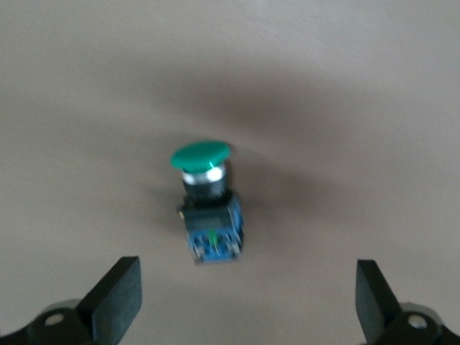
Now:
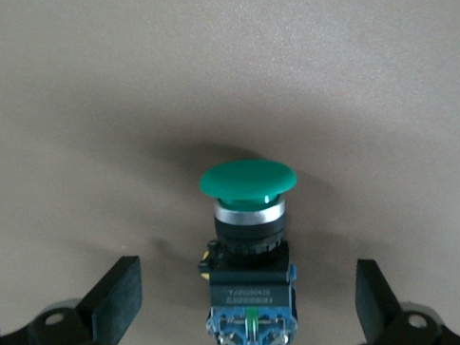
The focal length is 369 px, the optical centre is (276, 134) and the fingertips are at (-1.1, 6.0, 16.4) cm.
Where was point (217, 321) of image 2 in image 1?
[192, 240]
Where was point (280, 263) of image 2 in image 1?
[225, 203]
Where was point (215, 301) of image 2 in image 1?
[188, 228]
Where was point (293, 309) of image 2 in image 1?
[239, 228]
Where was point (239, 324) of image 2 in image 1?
[205, 240]
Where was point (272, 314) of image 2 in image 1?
[224, 232]
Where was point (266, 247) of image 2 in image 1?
[215, 196]
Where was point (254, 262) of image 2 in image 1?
[209, 204]
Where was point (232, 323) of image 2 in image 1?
[201, 240]
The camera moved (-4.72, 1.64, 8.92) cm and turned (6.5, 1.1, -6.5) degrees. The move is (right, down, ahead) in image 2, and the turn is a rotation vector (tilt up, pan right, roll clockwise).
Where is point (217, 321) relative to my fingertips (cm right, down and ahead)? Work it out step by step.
In image 1: (192, 240)
Lens distortion: small
Without the rotation = (192, 240) rotated by (-6.5, -1.1, 6.5) degrees = (167, 276)
Parallax in x = 167 − 217 = -50 px
Pixels from centre = 167 − 276 = -109 px
Depth = (focal length × move right − pixels from centre × move ahead) / parallax = (369 × (-4.72) − (-109) × 8.92) / (-50) = (-1741.68 − (-972.28)) / (-50) = -769.4 / (-50) = 15.4 cm
Right of the camera = (x − centre x) × depth / focal length = (217 − 276) × 15.4 / 369 = -2.5 cm
Down from the camera = (y − centre y) × depth / focal length = (321 − 134) × 15.4 / 369 = 7.8 cm
From the fingertips = (right, down, depth) − fingertips = (-2.5, 7.8, 15.4) − (-1.1, 6.0, 16.4) = (-1.4, 1.8, -1.0) cm
Between the fingers? maybe
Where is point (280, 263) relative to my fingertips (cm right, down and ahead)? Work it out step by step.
In image 1: (225, 203)
Lens distortion: small
Without the rotation = (225, 203) rotated by (-6.5, -1.1, 6.5) degrees = (206, 241)
Parallax in x = 206 − 280 = -74 px
Pixels from centre = 206 − 276 = -70 px
Depth = (focal length × move right − pixels from centre × move ahead) / parallax = (369 × (-4.72) − (-70) × 8.92) / (-74) = (-1741.68 − (-624.4)) / (-74) = -1117.28 / (-74) = 15.1 cm
Right of the camera = (x − centre x) × depth / focal length = (280 − 276) × 15.1 / 369 = 0.2 cm
Down from the camera = (y − centre y) × depth / focal length = (263 − 134) × 15.1 / 369 = 5.3 cm
From the fingertips = (right, down, depth) − fingertips = (0.2, 5.3, 15.1) − (-1.1, 6.0, 16.4) = (1.3, -0.7, -1.3) cm
Between the fingers? yes
